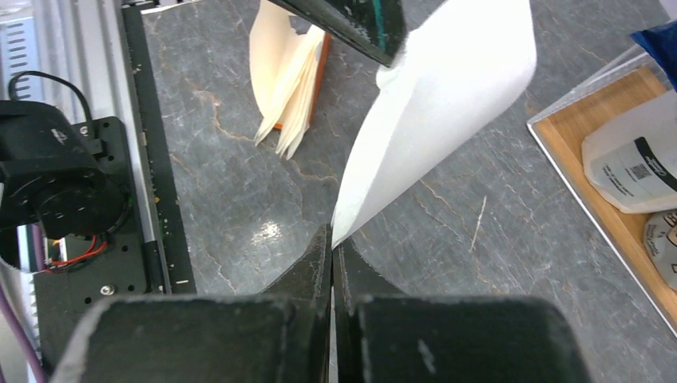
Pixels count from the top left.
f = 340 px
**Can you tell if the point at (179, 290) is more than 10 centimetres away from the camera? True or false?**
true

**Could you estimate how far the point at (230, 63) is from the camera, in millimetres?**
417 millimetres

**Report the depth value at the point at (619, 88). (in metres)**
0.437 metres

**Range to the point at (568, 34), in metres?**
0.468 metres

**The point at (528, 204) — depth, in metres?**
0.400 metres

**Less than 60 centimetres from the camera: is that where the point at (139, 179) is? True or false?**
true

